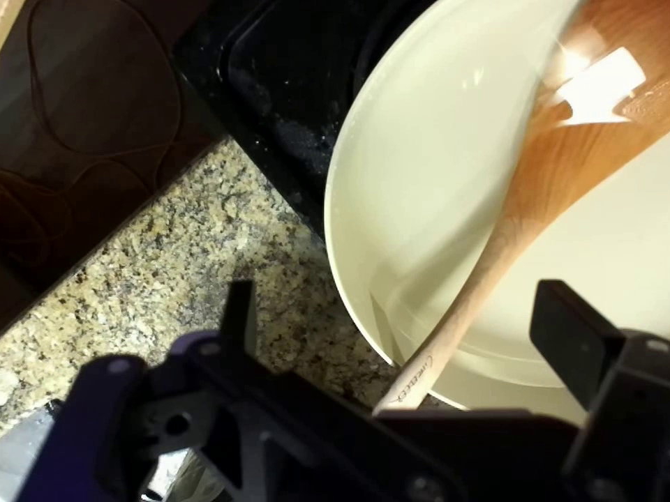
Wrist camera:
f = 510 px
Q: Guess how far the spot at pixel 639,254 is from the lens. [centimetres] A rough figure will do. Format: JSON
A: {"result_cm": 34}
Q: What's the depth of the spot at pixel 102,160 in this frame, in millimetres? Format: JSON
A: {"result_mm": 1383}
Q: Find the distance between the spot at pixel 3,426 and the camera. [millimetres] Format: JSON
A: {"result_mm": 605}
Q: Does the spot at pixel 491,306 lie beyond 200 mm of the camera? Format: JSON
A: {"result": true}
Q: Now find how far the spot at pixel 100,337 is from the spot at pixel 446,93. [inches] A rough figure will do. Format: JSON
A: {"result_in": 17}
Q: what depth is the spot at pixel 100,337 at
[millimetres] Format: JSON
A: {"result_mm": 526}
